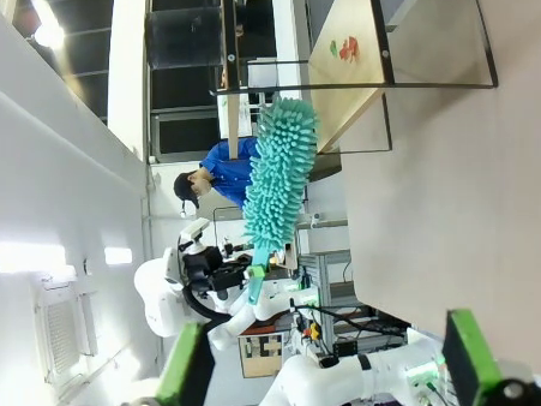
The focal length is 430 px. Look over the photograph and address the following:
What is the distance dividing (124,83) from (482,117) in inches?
226.78

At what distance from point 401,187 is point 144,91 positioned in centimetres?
549.4

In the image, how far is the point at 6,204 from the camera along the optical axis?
2343 mm

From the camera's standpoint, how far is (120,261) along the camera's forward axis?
4.66m

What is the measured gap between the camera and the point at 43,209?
288.1 cm

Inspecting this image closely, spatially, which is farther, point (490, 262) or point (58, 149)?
point (58, 149)

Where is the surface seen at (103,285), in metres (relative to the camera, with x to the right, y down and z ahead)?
(-1.663, 0.806, 4.013)

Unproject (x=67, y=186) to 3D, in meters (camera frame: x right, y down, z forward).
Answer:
(-1.722, -0.137, 3.381)

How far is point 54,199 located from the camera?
309.6 cm

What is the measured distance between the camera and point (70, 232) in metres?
3.34

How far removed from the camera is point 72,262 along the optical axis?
3.31m

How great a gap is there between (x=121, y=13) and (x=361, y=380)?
5966 mm

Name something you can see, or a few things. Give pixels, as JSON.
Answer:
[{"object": "shelf", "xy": [400, 22]}]

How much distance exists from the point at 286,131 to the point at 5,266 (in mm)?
2305

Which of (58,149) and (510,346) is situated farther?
(58,149)

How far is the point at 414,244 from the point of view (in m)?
0.80

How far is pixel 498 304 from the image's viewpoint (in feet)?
1.71

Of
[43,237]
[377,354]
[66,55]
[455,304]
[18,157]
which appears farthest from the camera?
[66,55]
